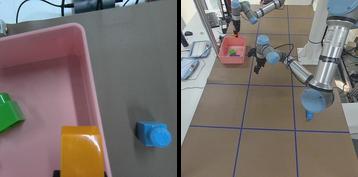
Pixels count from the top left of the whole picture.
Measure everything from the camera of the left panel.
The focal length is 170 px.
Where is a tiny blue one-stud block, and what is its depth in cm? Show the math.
Location: (153, 134)
Edge pixels: (135, 134), (170, 134)
Size in pixels = 170 - 135 = 35 px
True size ≈ 5.4 cm
Distance = focal length · true size / size in pixels = 170 · 5.4 / 35 = 26.2 cm
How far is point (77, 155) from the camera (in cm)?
12.5
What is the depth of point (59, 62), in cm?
31.0
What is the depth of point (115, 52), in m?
0.30
